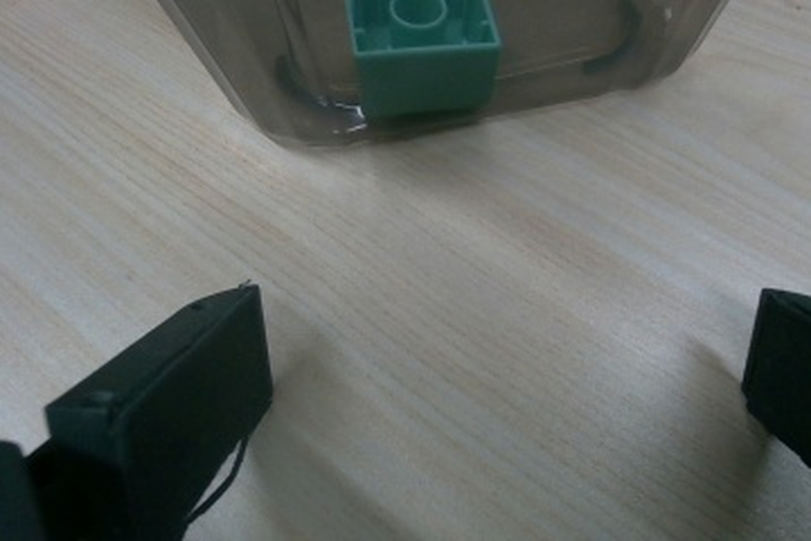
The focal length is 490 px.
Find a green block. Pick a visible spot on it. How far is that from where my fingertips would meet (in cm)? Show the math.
Where the fingertips would meet: at (499, 298), depth ≈ 11.2 cm
Green block: at (426, 43), depth ≈ 10.8 cm
Forward = object depth - fingertip depth = 10.8 - 11.2 = -0.4 cm
Right of the fingertips ≈ -1.6 cm
Down from the fingertips ≈ -5.7 cm
Straight-line distance = √(forward² + right² + down²) = √((-0.4)² + (-1.6)² + (-5.7)²) = 5.9 cm
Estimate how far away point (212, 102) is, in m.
0.133
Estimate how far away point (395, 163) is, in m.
0.123
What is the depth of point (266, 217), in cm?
11.6
